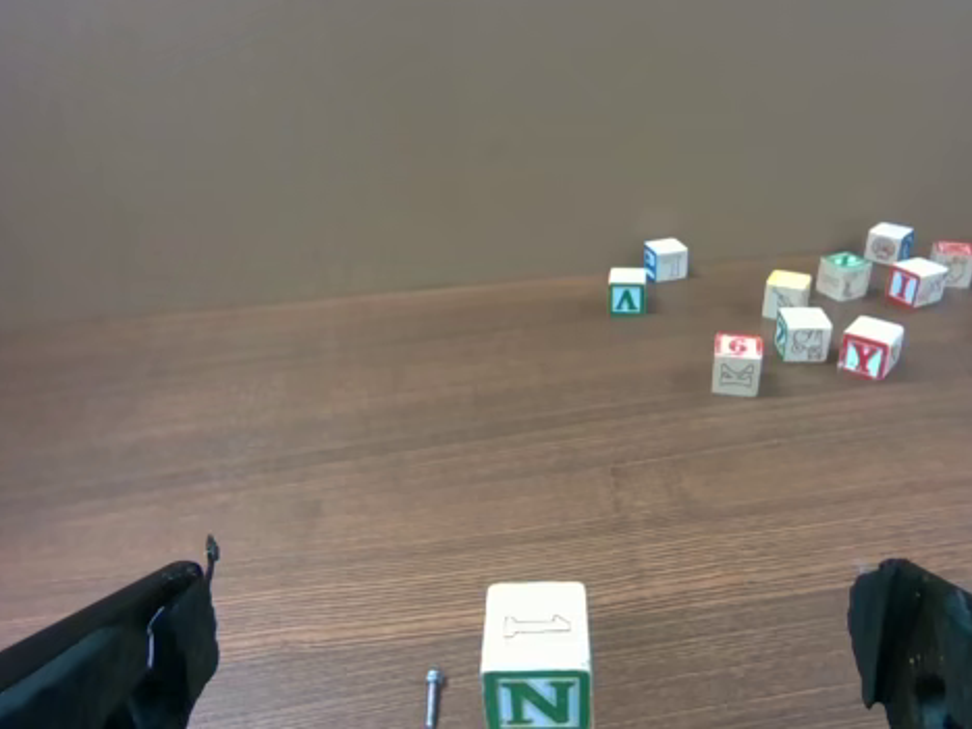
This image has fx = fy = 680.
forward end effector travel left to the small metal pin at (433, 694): 0.112 meters
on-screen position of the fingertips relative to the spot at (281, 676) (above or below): above
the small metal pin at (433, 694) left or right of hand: left
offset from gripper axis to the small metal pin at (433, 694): 0.045 meters left, then 0.169 meters down
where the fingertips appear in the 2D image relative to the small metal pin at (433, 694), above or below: above
